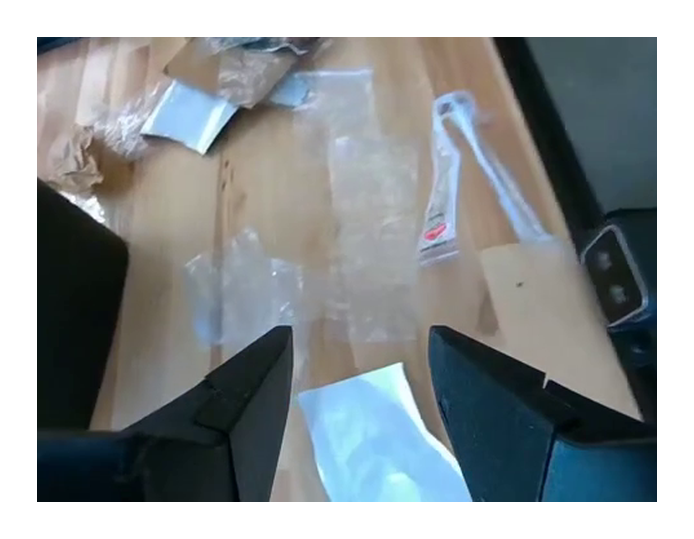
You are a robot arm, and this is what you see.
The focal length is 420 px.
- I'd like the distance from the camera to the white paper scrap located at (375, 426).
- 24.1 cm.
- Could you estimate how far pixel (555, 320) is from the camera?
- 24.2 cm.
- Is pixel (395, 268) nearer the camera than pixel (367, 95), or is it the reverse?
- Pixel (395, 268).
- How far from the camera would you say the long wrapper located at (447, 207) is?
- 28.4 cm.
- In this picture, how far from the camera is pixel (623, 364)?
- 22.5 cm.
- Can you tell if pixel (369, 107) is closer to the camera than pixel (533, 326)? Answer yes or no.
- No.
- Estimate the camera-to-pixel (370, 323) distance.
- 26.6 cm.
